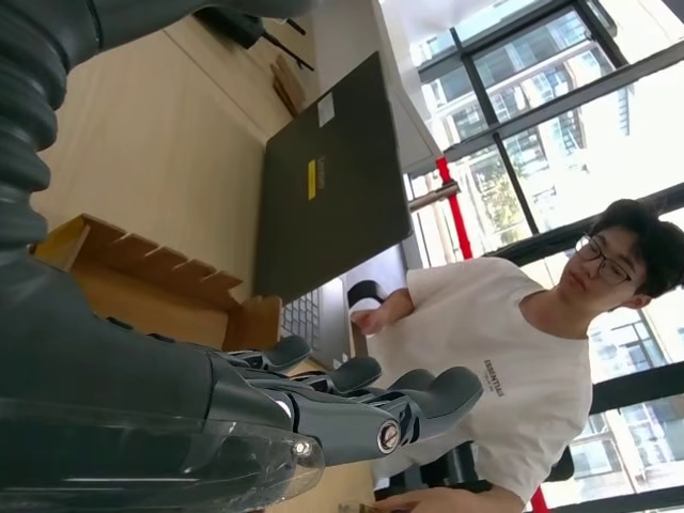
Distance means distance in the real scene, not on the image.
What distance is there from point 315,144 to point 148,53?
0.22m

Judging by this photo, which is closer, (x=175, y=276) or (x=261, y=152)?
(x=175, y=276)

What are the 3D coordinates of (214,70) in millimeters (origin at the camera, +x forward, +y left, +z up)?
(670, 184, 269)

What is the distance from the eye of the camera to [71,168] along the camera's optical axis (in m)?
0.39

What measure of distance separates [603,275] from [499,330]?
0.684 feet

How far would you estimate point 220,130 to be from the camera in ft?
2.06

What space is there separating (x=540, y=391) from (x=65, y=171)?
30.68 inches

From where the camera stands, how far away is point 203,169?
564 millimetres

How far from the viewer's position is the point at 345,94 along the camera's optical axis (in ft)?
2.02

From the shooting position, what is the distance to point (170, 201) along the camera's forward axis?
19.27 inches

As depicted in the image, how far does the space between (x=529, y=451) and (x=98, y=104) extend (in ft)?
2.69

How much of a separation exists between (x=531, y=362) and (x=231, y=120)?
0.65 m

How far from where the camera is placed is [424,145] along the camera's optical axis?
79.8 centimetres

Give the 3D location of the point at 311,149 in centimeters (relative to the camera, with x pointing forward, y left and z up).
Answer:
(61.9, 4.0, 14.3)

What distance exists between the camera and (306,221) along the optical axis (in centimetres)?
55.4

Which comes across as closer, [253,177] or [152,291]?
[152,291]

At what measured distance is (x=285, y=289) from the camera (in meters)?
0.53

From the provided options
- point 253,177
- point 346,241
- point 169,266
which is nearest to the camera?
point 169,266

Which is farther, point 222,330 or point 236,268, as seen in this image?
point 236,268

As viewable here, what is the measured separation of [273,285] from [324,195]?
0.12m

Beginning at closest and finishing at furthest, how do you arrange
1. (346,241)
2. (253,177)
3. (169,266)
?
(169,266) → (346,241) → (253,177)

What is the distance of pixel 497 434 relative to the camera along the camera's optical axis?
0.81 m

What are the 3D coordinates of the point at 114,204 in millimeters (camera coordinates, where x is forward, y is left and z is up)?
(422, 205, 47)
